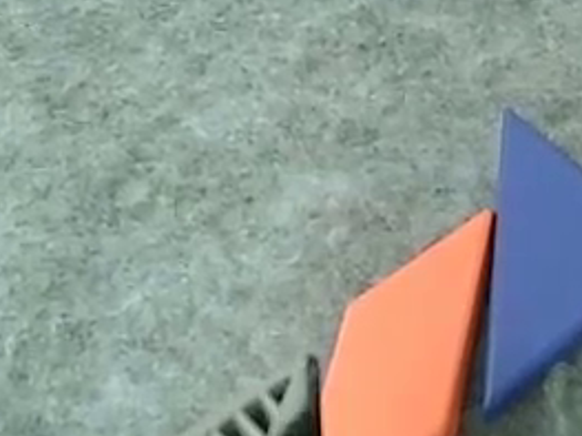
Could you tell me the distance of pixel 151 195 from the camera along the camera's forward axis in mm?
228

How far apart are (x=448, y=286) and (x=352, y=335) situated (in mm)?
20

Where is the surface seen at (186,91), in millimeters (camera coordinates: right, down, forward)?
(-24, -30, 242)

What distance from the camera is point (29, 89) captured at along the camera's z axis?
0.255 m

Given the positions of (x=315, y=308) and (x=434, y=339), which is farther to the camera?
(x=315, y=308)

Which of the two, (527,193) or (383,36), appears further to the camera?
(383,36)

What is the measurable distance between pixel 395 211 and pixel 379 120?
2.4cm

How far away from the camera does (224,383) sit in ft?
0.656

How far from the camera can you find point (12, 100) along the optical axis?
0.255 metres

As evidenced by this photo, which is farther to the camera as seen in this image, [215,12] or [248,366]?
[215,12]

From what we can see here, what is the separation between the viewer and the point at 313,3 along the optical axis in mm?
246

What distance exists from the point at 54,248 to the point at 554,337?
112mm

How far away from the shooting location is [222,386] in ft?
0.655

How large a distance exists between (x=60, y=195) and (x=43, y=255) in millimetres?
15

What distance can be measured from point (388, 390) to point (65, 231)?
0.090 m

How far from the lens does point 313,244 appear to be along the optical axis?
0.691 ft

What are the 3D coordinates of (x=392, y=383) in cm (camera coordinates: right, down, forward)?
(1.8, 2.9, 17.4)

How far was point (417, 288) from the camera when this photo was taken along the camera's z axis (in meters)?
0.187

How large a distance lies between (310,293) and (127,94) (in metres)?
0.074

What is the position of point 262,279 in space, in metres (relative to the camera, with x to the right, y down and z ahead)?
(-0.006, 0.013, 0.210)

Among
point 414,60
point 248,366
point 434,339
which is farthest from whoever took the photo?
point 414,60

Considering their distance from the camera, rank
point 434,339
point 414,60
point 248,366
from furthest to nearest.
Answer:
1. point 414,60
2. point 248,366
3. point 434,339

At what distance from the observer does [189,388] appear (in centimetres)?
20.2
